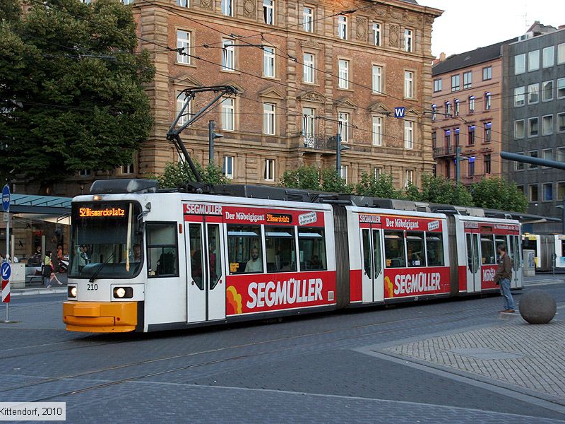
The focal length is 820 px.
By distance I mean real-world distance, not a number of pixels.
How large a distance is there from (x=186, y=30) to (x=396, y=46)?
719 inches

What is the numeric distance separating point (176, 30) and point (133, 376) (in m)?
38.6

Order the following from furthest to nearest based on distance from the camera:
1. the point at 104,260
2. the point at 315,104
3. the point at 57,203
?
1. the point at 315,104
2. the point at 57,203
3. the point at 104,260

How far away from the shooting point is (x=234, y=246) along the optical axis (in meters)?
16.6

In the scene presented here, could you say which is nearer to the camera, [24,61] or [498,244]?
[498,244]

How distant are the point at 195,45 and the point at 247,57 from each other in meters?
4.20

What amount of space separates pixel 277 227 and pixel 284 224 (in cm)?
31

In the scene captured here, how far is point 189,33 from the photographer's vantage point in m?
47.6

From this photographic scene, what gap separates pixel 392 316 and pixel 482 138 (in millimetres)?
60782

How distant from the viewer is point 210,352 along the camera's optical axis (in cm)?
1337

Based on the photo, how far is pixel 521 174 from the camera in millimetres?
77526

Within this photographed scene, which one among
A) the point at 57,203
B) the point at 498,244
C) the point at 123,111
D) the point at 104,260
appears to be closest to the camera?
the point at 104,260

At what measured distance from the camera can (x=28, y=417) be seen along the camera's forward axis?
8.16 m

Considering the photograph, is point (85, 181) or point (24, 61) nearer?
point (24, 61)

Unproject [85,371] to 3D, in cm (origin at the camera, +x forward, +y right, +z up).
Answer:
(1120, -271, -219)

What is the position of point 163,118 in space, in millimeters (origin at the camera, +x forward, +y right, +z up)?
(46733, -6814, 5358)

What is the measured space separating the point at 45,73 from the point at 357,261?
1059 inches

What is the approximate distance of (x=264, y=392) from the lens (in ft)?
32.2

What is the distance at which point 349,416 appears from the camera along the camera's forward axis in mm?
8505

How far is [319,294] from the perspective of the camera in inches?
761

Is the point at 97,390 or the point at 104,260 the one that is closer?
the point at 97,390

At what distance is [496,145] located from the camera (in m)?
78.2

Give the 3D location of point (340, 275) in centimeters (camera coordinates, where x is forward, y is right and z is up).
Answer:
(2017, 142, -157)
